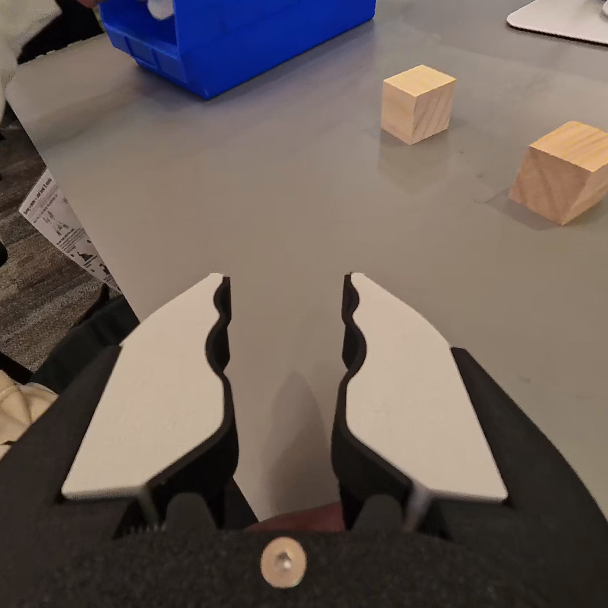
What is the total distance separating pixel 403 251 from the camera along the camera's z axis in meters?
0.238

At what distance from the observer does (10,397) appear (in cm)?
29.8

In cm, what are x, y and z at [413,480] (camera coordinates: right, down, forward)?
(1.8, 3.0, 6.4)

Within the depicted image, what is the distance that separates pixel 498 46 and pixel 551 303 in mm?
337

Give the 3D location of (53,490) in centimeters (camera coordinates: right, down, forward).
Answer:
(-4.1, 3.1, 5.9)

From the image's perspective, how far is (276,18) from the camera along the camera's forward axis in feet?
1.316

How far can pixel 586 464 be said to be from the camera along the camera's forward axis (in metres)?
0.156

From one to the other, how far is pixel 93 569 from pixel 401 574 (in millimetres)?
40

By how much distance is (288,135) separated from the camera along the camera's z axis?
339mm

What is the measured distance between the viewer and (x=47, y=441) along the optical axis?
0.067m

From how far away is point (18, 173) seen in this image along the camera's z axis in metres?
1.868

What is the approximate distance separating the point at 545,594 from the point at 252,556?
40 millimetres

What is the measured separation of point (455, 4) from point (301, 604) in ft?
2.077

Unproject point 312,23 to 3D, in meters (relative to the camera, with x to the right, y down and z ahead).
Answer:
(0.008, -0.327, 0.435)

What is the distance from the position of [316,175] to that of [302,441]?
210 mm

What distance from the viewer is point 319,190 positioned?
0.286 meters

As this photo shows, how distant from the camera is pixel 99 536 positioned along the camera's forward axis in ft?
0.177
